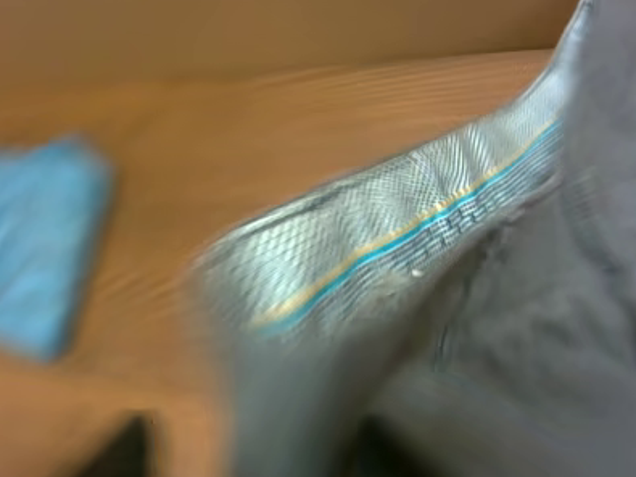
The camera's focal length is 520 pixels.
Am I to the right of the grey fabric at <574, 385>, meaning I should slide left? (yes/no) no
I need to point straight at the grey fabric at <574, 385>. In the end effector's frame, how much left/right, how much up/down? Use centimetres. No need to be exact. right by 25; down by 19
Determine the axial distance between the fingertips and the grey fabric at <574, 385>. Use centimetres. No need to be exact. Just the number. 25
